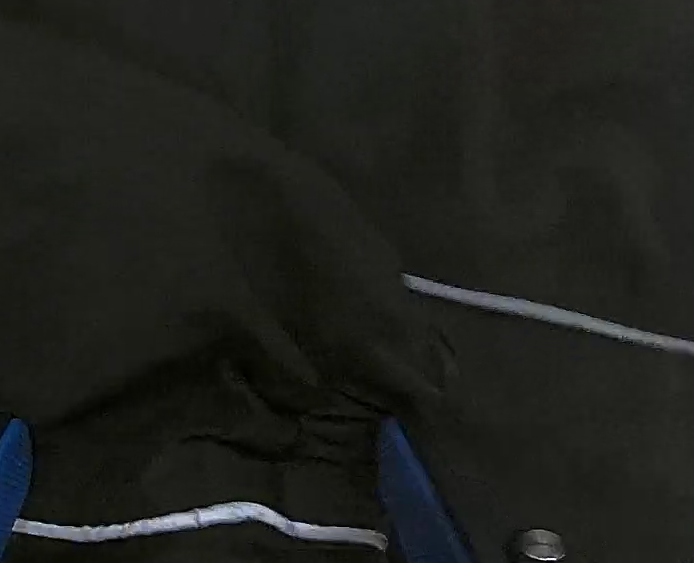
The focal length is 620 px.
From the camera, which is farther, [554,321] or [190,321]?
[554,321]

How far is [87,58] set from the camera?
0.112 meters

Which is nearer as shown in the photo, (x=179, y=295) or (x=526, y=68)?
(x=179, y=295)

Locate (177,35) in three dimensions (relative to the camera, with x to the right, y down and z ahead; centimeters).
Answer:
(-3.5, -5.4, 12.4)

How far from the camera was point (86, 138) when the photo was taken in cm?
11.0

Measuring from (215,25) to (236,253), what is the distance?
0.052 meters

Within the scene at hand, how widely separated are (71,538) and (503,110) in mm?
134

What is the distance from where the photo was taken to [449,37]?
13.9 centimetres

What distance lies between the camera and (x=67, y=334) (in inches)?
4.34

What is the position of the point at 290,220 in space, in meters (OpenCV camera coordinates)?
(-0.011, -0.012, 0.120)

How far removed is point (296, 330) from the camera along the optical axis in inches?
4.86

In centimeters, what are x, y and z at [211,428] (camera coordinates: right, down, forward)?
(-2.6, 2.9, 11.8)

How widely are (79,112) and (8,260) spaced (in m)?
0.033

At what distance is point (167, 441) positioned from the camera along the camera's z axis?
116 mm

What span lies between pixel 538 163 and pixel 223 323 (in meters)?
0.086

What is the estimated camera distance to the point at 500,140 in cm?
14.4

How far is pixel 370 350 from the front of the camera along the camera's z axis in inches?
4.86

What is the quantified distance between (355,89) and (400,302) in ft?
0.161

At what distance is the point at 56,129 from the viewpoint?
108mm
